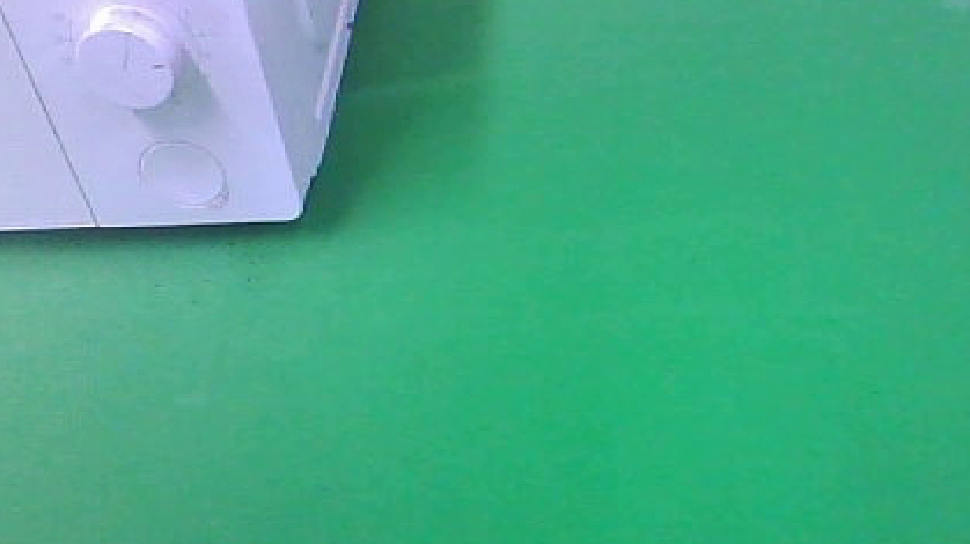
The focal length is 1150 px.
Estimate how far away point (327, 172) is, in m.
0.565
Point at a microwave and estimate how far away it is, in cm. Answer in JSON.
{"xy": [96, 28], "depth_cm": 43.1}
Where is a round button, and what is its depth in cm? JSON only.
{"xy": [181, 172], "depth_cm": 49.4}
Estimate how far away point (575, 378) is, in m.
0.475
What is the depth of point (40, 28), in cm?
44.4
